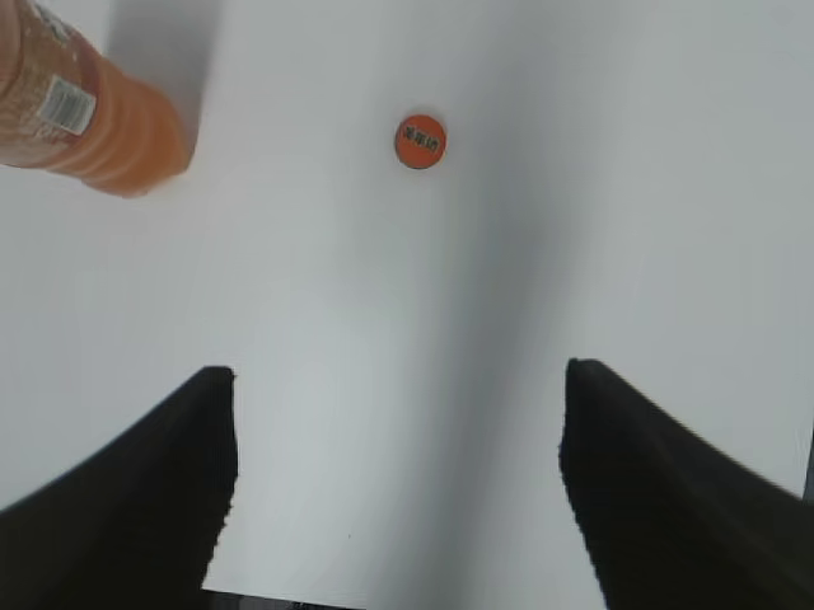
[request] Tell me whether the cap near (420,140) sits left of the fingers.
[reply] no
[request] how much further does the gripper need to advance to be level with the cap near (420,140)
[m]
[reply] To be level with the cap near (420,140), the gripper must still advance 0.251 meters.
